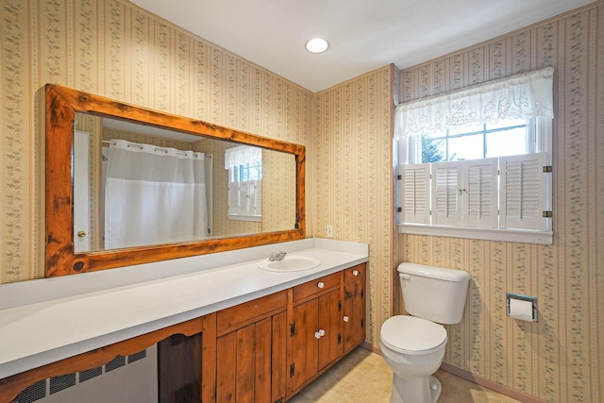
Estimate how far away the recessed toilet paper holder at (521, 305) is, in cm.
164.5
